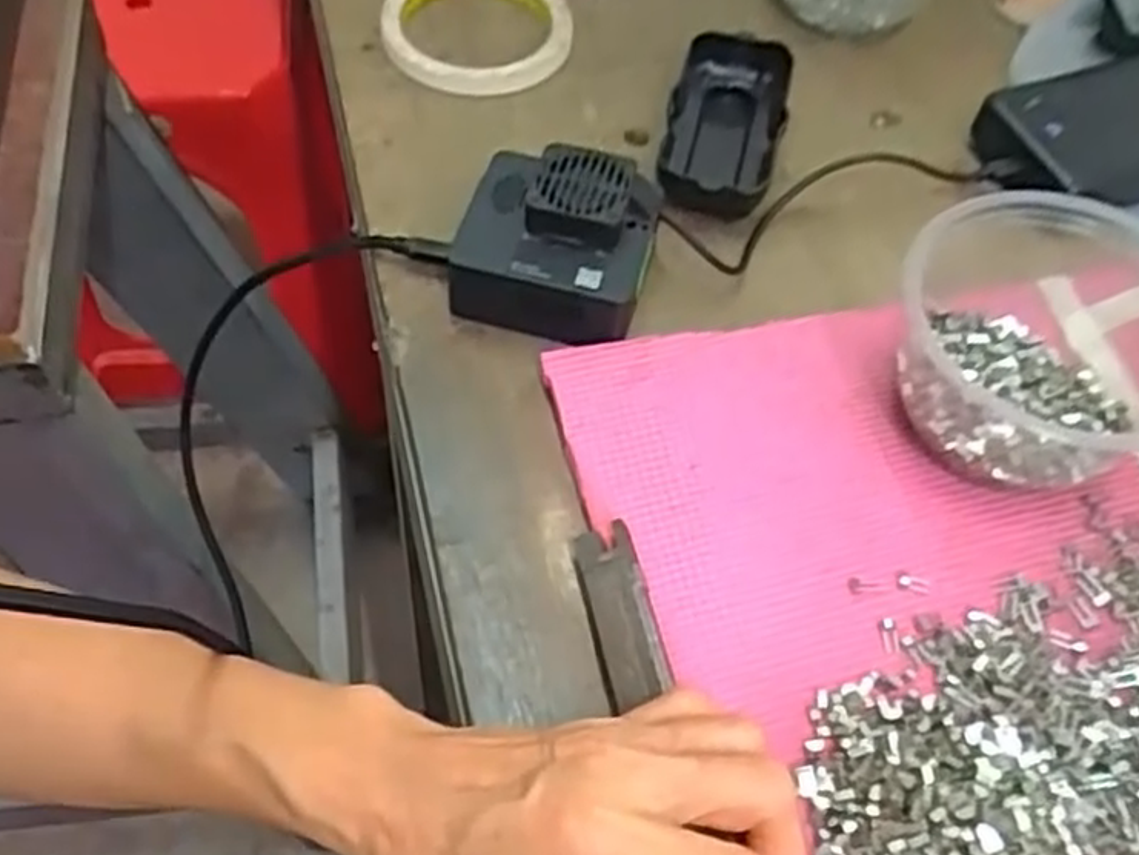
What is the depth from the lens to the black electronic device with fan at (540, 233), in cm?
43.6
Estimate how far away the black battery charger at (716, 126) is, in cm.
49.3
